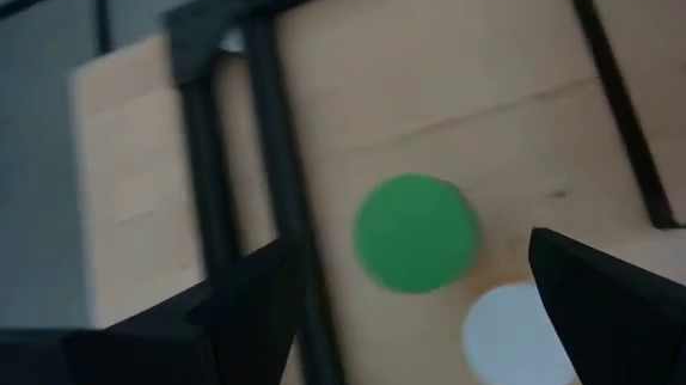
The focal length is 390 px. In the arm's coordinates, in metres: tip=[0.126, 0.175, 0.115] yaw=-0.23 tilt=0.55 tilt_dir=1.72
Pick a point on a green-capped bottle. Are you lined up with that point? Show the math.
Green-capped bottle: at (417, 233)
Where the gripper would land: (434, 246)
Error right in the picture ≈ -0.006 m
Error up in the picture ≈ 0.005 m
Picture right, in the arm's axes = (cos(yaw), sin(yaw)) = (cos(-0.23), sin(-0.23)) = (0.974, -0.228)
Picture up, in the arm's axes = (-sin(yaw), cos(yaw)) = (0.228, 0.974)
Move = error right * picture right + error up * picture up = -0.006 * (0.974, -0.228) + 0.005 * (0.228, 0.974) = (-0.005, 0.006) m
New position = tip + move = (0.126, 0.175) + (-0.005, 0.006) = (0.121, 0.181) m
Distance to move = sqrt((-0.005)^2 + 0.006^2) = 0.008 m
Lined up (within 0.02 m)? 0.008 < 0.02, so yes
